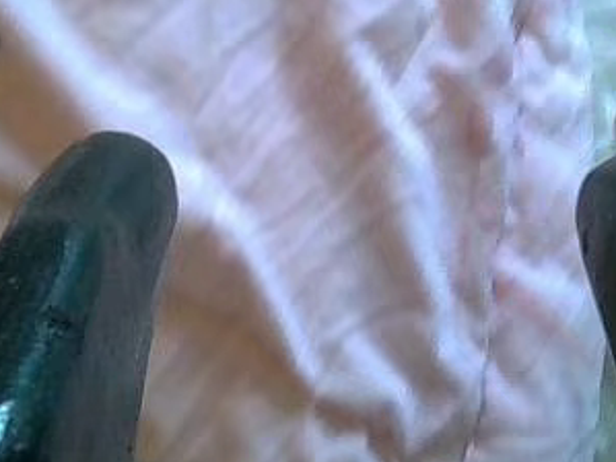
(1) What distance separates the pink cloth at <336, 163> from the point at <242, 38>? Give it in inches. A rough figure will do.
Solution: 2
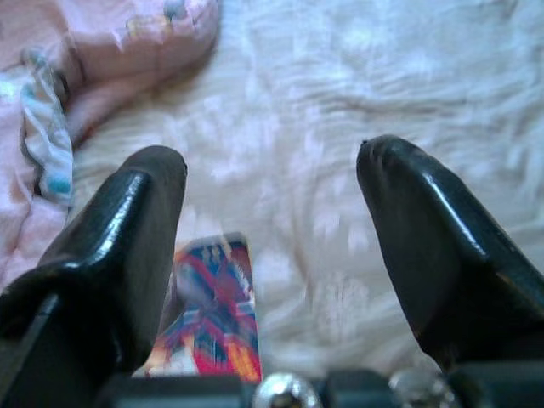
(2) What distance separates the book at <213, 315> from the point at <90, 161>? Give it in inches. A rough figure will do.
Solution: 11
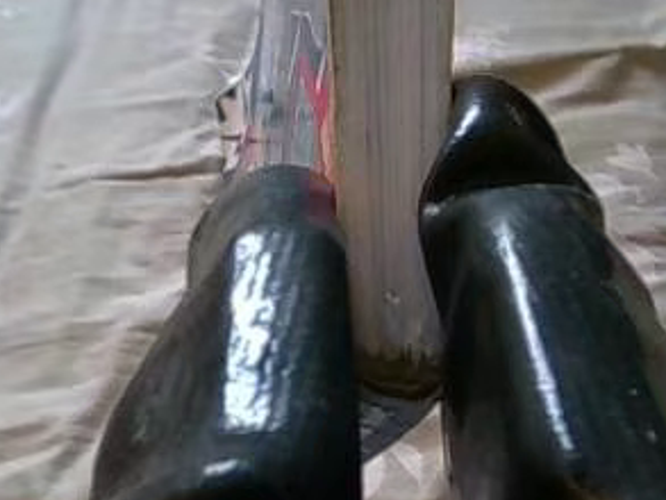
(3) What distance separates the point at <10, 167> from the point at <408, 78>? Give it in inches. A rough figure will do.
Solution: 24
